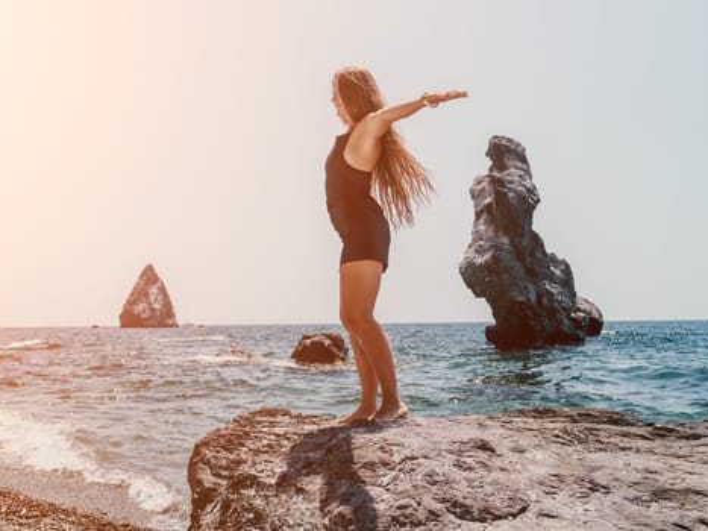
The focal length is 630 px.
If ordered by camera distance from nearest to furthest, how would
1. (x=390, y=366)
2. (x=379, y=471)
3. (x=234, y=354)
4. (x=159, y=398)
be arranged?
(x=379, y=471) < (x=390, y=366) < (x=159, y=398) < (x=234, y=354)

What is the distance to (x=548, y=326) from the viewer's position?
1768 inches

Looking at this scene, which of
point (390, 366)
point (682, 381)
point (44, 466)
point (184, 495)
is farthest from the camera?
point (682, 381)

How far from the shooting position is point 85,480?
8100mm

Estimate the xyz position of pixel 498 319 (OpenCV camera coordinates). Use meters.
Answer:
(10.19, 3.82, 45.13)

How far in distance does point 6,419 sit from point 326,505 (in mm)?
12488

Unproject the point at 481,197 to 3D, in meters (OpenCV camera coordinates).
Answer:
(9.16, -4.87, 45.83)

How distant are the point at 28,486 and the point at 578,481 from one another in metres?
6.98

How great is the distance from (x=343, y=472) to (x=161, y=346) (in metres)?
57.7

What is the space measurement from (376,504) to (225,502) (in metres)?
1.05

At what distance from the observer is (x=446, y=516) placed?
305 cm

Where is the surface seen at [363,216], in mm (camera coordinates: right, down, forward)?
(62, -348, 4442)

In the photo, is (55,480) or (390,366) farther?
(55,480)

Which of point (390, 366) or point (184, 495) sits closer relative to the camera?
point (390, 366)

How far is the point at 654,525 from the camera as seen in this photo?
291 centimetres

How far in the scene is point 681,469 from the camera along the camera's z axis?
360cm

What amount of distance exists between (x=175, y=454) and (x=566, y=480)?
24.5ft

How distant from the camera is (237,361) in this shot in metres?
33.8

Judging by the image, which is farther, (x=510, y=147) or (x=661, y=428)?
(x=510, y=147)

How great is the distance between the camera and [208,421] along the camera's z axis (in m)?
12.5

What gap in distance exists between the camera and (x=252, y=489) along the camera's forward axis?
12.0ft

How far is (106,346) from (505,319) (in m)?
37.6

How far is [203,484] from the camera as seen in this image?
394 centimetres
